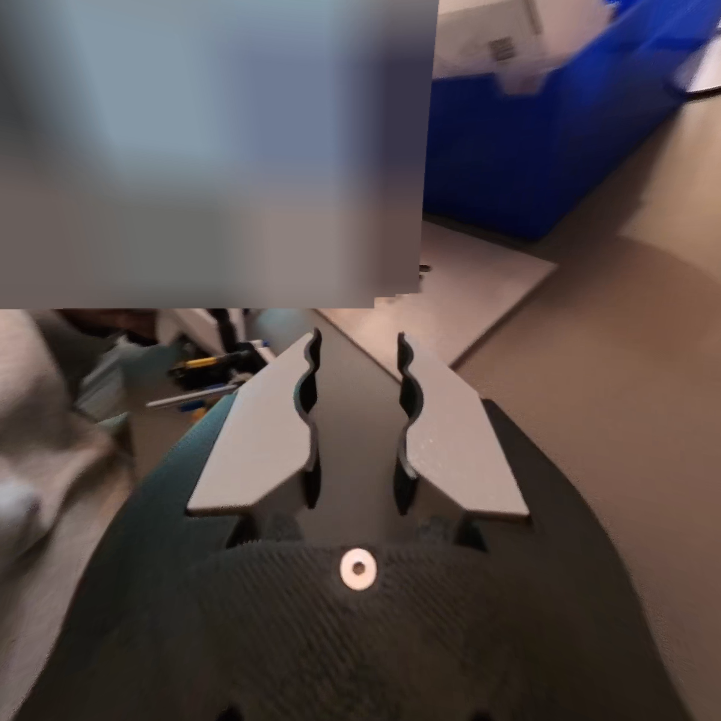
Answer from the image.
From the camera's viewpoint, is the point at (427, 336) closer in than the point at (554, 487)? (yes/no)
no
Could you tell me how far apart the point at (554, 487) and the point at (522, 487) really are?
0.7 cm
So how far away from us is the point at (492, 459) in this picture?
7.3 cm
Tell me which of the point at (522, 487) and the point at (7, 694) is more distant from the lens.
the point at (7, 694)
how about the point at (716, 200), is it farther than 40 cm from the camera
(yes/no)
no
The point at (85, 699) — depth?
3.8 cm
